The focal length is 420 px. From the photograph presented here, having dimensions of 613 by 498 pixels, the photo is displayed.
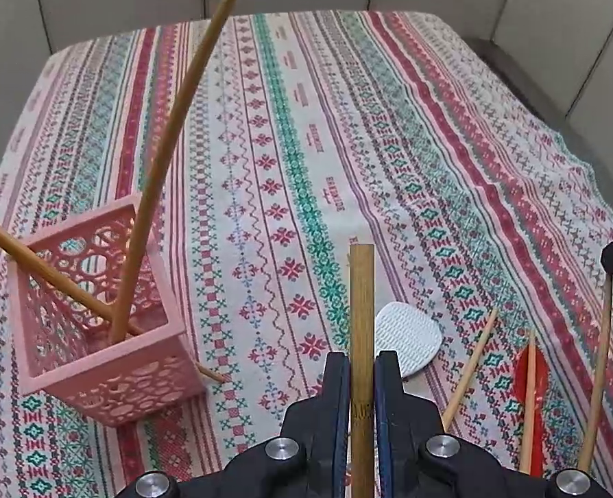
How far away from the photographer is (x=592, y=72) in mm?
729

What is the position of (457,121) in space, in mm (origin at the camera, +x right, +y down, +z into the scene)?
(158, -137, 413)

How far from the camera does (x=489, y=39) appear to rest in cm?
107.0

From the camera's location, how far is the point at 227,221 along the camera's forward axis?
1.056 feet

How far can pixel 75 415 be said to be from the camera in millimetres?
223

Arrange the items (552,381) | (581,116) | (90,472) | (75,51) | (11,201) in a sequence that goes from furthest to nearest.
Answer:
(581,116)
(75,51)
(11,201)
(552,381)
(90,472)

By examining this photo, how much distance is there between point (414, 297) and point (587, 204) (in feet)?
0.744

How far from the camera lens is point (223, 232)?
31.3 centimetres

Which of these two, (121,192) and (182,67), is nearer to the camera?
(121,192)

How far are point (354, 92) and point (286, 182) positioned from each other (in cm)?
15.3

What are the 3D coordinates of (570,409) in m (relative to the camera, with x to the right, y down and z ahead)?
(0.184, 0.115, 0.241)

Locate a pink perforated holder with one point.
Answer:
[102, 324]

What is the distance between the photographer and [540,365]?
10.12 inches

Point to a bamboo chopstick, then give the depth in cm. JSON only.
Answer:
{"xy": [361, 317], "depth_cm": 11.8}

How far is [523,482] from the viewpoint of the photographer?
0.204ft

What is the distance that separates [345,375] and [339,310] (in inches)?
6.79

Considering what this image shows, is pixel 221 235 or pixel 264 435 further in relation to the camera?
pixel 221 235

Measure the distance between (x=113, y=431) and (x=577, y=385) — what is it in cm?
31.9

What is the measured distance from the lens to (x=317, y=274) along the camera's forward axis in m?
0.294

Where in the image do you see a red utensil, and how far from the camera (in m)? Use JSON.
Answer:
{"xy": [521, 374], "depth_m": 0.255}
